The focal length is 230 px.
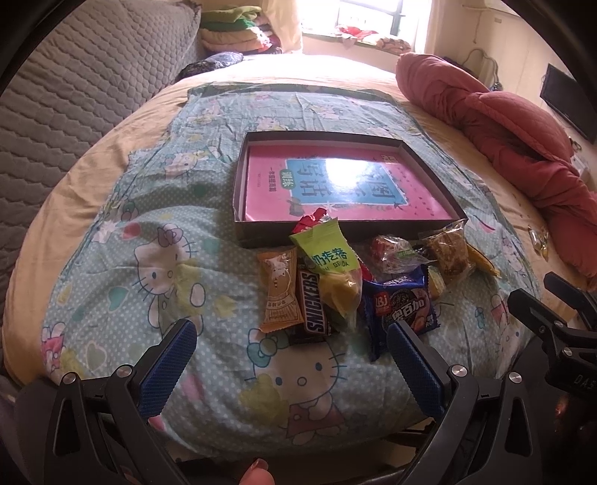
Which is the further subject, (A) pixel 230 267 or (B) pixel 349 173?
(B) pixel 349 173

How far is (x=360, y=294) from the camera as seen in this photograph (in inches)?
6.83

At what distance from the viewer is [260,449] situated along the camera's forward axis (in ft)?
0.453

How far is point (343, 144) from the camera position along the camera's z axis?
378 mm

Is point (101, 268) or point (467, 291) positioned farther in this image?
point (467, 291)

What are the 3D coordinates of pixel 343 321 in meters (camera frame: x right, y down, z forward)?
(0.040, 0.053, 0.179)

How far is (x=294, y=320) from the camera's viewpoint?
0.574 feet

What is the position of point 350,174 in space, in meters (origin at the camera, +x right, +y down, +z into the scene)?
(0.086, -0.124, 0.328)

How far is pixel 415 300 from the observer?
0.177 m

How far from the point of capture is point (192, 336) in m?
0.104

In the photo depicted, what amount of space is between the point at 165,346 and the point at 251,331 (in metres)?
0.106

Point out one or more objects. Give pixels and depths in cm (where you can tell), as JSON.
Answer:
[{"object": "green packet", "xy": [328, 261], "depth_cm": 18.3}, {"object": "orange packet", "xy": [279, 293], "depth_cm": 18.5}, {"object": "clear-wrapped brown cake", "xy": [446, 251]}, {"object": "pink book", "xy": [261, 179], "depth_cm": 30.5}, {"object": "shallow dark box", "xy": [261, 234], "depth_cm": 22.7}, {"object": "blue biscuit packet", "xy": [401, 308], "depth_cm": 17.6}]

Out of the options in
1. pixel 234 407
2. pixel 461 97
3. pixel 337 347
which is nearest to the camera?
pixel 234 407

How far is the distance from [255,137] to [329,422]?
0.402 metres

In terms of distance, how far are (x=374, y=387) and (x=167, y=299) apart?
19.7 cm

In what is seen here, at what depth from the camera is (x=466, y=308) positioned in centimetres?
20.2

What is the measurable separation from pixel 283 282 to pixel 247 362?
2.81 inches

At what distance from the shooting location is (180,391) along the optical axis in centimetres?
14.4
